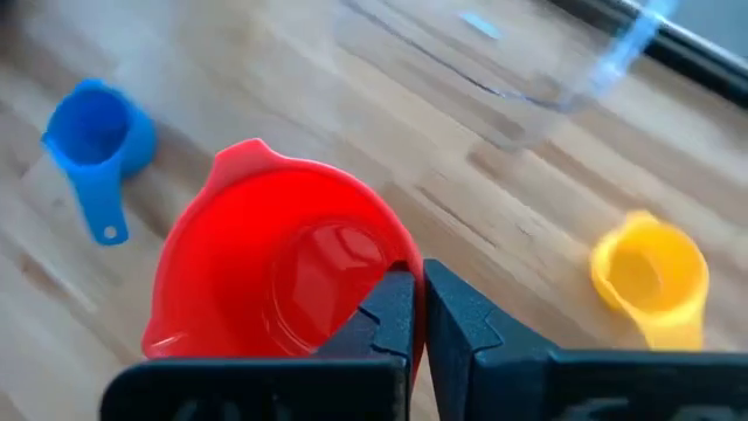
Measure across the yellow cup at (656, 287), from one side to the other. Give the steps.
Physical size ≈ 7.4 cm
Edges: (628, 316), (697, 247)
Size in pixels = sqrt((697 - 628)^2 + (316 - 247)^2) = 98 px
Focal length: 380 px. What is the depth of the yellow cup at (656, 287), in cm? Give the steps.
Depth = focal length * physical size / size in pixels = 380 * 7.4 / 98 = 28.7 cm
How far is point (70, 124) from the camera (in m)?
0.34
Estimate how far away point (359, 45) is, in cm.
37.4
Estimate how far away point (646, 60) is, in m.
0.35
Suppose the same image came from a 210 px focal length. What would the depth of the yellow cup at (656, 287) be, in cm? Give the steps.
Depth = focal length * physical size / size in pixels = 210 * 7.4 / 98 = 15.9 cm
